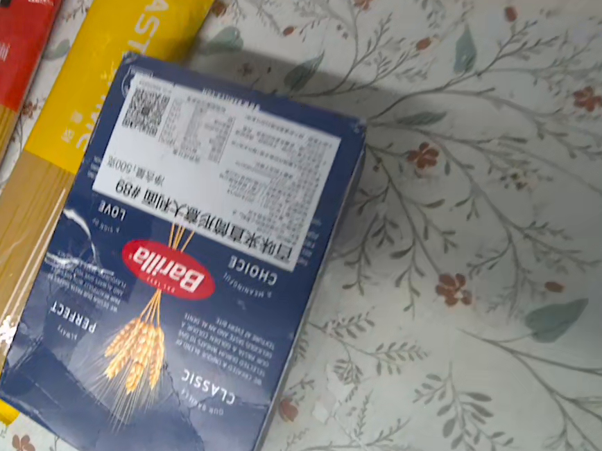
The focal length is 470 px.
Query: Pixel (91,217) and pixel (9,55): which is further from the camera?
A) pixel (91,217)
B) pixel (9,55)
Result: B) pixel (9,55)
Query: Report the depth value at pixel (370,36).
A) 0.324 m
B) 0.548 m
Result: A) 0.324 m
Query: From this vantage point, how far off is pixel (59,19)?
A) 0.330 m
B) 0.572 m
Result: A) 0.330 m
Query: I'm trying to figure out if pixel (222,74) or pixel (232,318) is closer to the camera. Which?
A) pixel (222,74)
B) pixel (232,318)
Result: B) pixel (232,318)
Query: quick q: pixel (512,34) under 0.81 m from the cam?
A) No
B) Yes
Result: B) Yes
